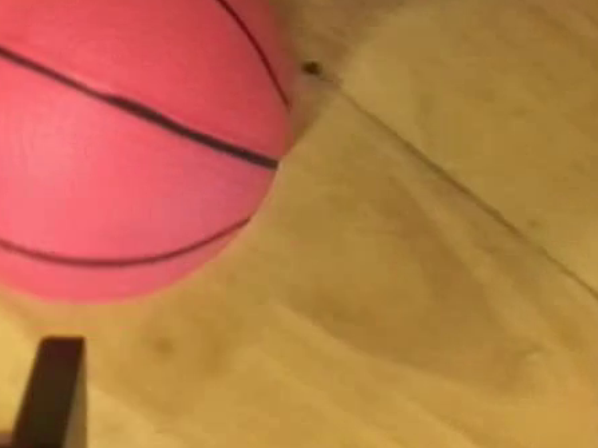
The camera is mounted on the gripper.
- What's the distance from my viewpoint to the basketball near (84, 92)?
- 22.9 centimetres.
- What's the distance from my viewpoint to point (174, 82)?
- 23.7 centimetres.
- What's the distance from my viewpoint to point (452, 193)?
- 36.2 centimetres.
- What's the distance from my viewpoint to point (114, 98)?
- 23.1 centimetres.
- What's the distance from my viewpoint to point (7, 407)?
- 39.4 centimetres.
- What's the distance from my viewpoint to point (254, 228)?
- 36.6 centimetres.
